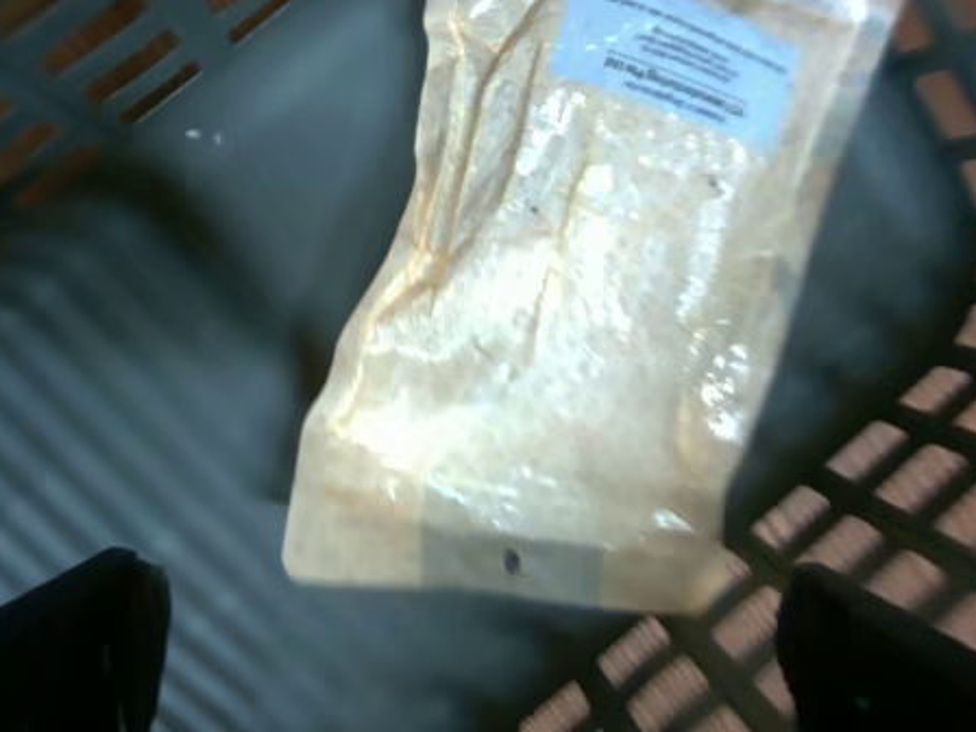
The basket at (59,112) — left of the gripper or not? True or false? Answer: true
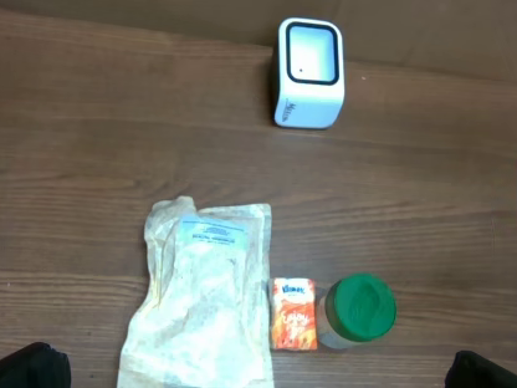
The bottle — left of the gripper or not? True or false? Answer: false
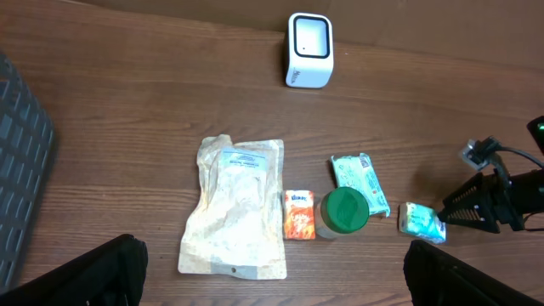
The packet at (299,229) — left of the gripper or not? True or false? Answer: false
